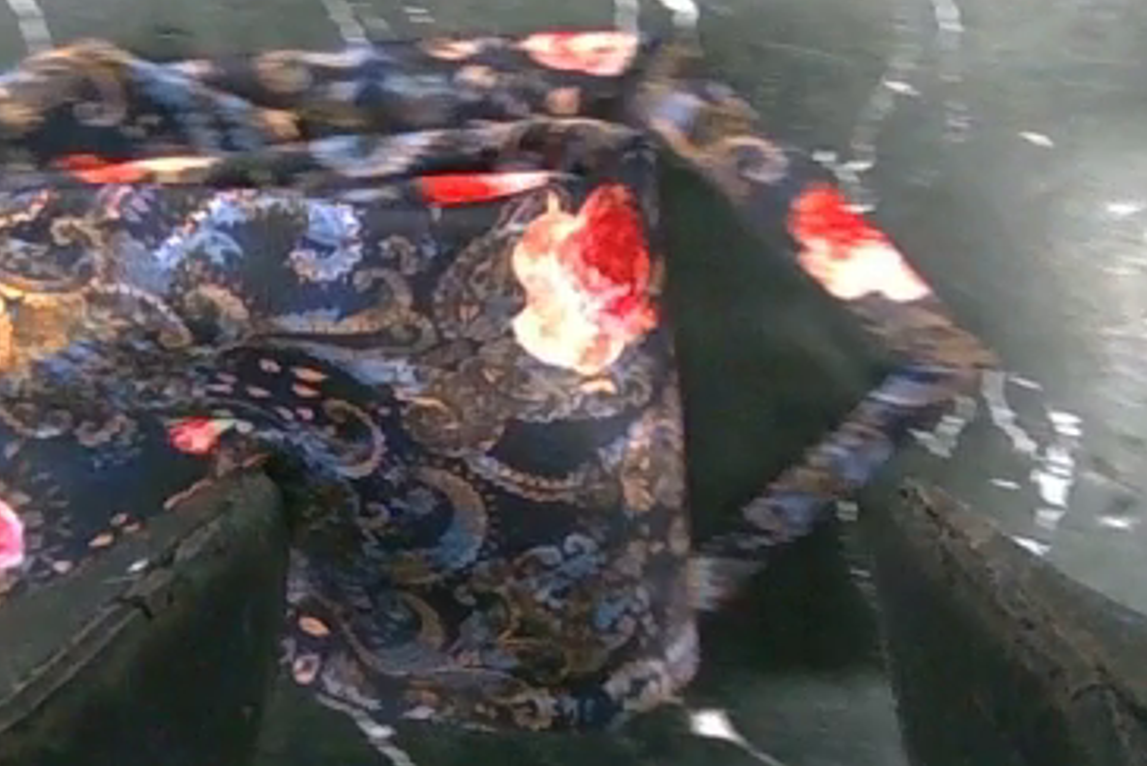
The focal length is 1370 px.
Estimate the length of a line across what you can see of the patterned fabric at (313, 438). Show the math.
Real span ≈ 7.2 cm
Opposite edges: (305, 53), (319, 696)
Span in the image = √((319 − 305)² + (696 − 53)²) = 643 px
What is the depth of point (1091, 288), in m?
0.161
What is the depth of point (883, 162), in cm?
16.0
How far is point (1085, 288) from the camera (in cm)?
16.1
